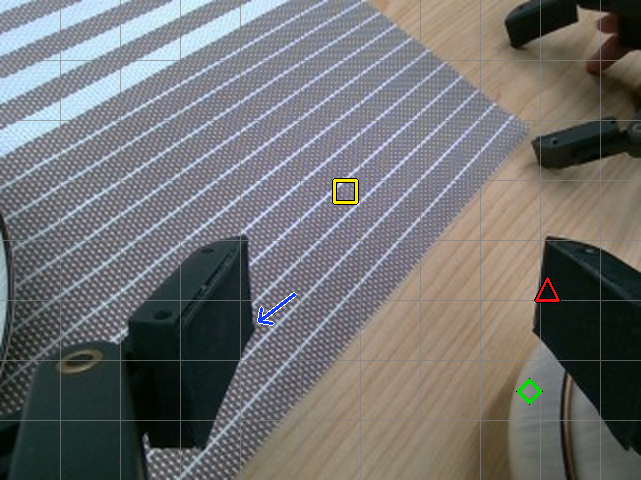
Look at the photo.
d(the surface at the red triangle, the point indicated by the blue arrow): 4 inches.
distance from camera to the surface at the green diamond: 5 inches.
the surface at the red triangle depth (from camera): 4 inches.
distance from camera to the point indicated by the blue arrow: 7 inches.
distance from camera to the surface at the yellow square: 8 inches.
